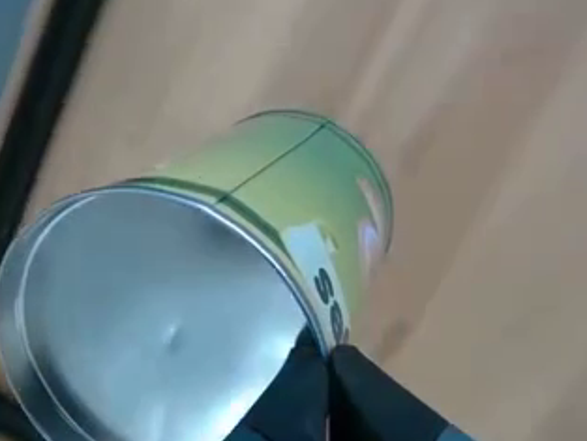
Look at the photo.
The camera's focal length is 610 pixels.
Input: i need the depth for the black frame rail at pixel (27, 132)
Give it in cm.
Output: 34.3
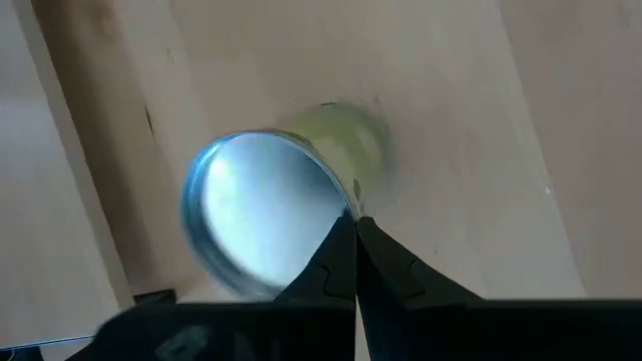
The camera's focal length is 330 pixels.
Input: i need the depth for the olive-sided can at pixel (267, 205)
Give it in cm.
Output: 12.3
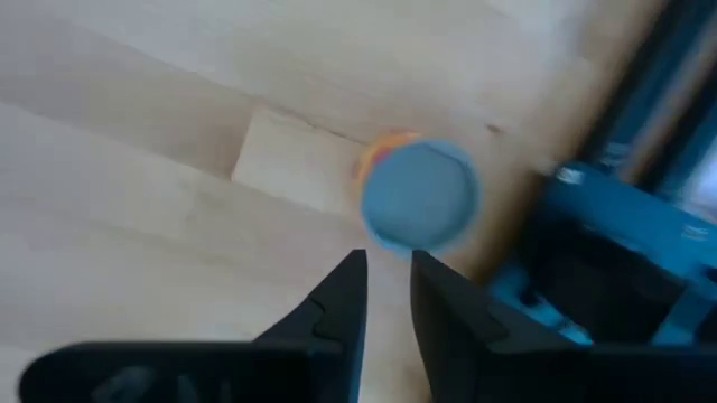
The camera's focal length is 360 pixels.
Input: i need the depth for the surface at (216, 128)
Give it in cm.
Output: 19.5
